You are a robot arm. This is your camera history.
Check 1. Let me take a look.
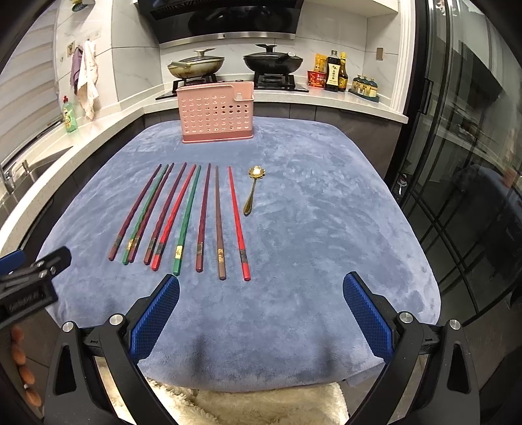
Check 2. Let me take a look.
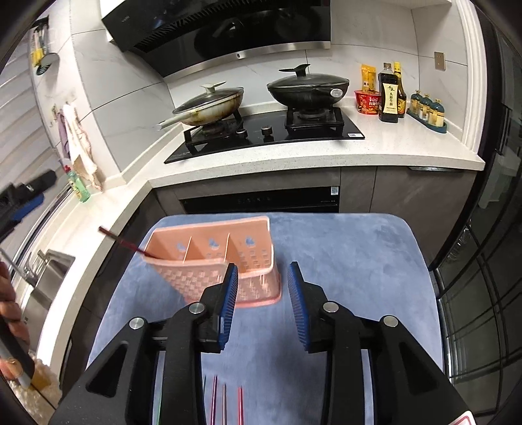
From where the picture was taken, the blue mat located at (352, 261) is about 350 millimeters away.
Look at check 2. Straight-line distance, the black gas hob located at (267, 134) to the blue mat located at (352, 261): 511 millimeters.
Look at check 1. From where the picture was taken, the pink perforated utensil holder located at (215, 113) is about 428 millimeters away.
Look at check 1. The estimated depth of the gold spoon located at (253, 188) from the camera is 333 millimeters.
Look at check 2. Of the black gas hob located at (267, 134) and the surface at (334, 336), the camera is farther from the black gas hob located at (267, 134).
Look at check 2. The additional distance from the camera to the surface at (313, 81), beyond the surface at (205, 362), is 292 millimeters.
